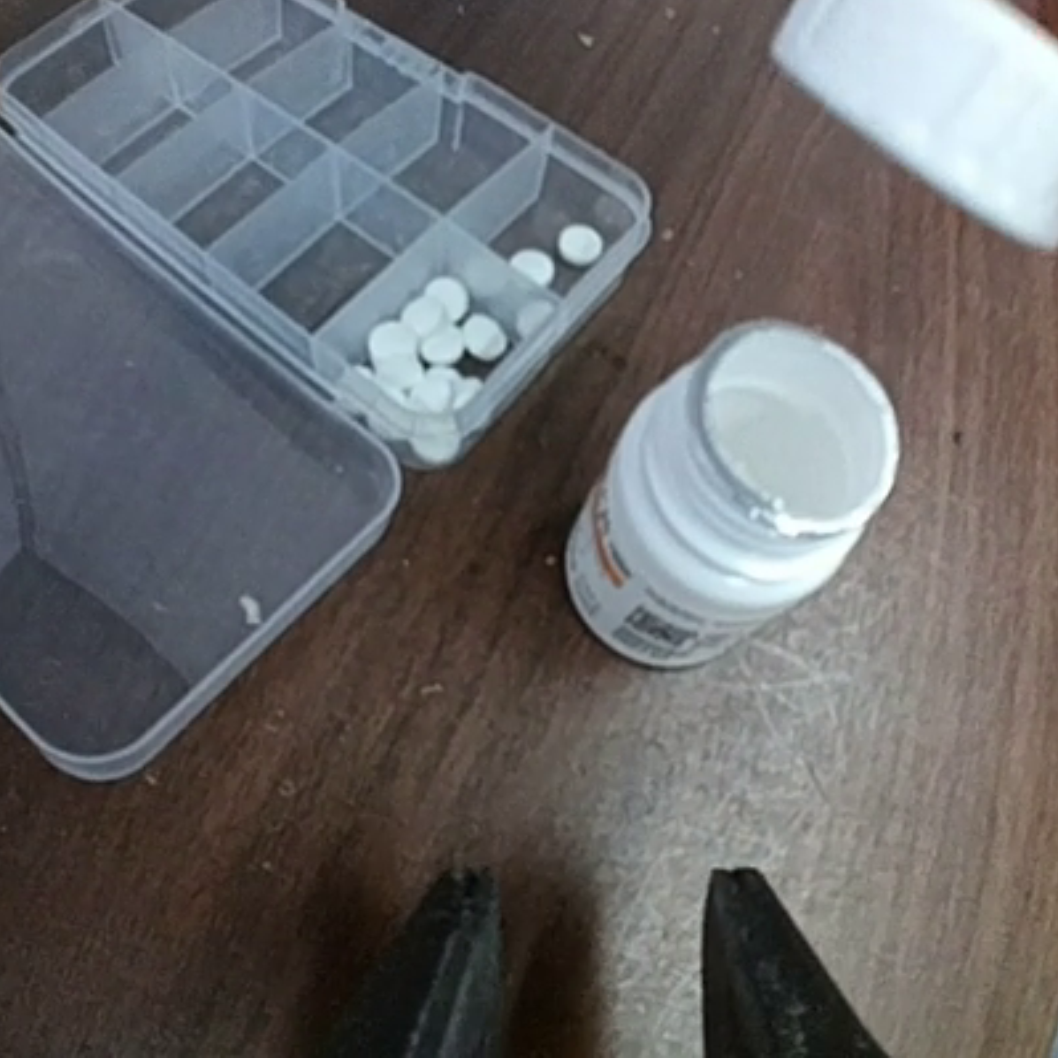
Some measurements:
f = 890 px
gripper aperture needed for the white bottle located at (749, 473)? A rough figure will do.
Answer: 3 centimeters
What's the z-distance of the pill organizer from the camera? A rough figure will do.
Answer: 14 centimeters
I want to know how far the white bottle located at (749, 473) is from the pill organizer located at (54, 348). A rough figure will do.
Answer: 12 centimeters
